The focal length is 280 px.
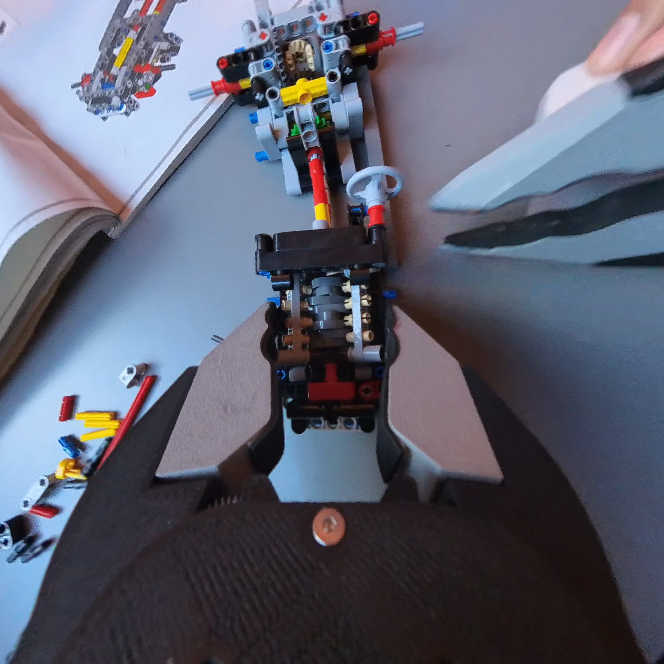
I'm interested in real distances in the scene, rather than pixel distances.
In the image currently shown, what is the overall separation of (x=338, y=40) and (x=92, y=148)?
16.7 centimetres

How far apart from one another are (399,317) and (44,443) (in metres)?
0.230

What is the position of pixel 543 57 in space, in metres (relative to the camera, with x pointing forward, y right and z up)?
(0.158, 0.120, 0.155)

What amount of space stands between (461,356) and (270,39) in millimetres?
196

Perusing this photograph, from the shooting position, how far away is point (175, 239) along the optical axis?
17.5 cm

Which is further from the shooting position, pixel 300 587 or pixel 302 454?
pixel 302 454

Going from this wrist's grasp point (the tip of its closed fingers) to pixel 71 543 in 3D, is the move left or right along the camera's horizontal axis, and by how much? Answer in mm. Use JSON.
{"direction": "left", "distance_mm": 47}

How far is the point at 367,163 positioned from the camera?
0.522 feet

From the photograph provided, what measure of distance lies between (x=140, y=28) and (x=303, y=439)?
28.3 centimetres

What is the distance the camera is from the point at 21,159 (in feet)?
0.516

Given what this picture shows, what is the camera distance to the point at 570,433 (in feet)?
0.471

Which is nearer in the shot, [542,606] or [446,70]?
[542,606]

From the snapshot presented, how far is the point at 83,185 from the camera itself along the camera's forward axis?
0.545 feet

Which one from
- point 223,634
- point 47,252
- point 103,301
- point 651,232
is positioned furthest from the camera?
point 103,301

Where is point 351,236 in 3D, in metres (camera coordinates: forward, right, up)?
(0.115, 0.008, 0.039)

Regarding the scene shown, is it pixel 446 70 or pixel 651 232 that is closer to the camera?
pixel 651 232

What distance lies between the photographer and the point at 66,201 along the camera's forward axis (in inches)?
5.91

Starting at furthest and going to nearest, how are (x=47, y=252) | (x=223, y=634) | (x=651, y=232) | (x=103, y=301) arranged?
(x=103, y=301)
(x=47, y=252)
(x=651, y=232)
(x=223, y=634)

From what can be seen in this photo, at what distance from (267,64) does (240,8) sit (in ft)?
0.252

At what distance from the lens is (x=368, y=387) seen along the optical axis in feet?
0.420

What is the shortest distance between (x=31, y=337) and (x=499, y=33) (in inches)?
13.47

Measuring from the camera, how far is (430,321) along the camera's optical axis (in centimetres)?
15.5

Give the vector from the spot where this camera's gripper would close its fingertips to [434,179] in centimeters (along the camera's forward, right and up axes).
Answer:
(0.8, 5.9, 7.3)

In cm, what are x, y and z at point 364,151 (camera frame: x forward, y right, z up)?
(16.0, 1.9, 10.4)

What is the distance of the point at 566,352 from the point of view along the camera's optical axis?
0.146 meters

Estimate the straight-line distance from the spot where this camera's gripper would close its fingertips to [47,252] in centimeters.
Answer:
15.8

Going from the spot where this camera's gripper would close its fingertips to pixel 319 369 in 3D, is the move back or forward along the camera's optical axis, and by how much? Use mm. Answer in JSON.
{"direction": "back", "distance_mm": 22}
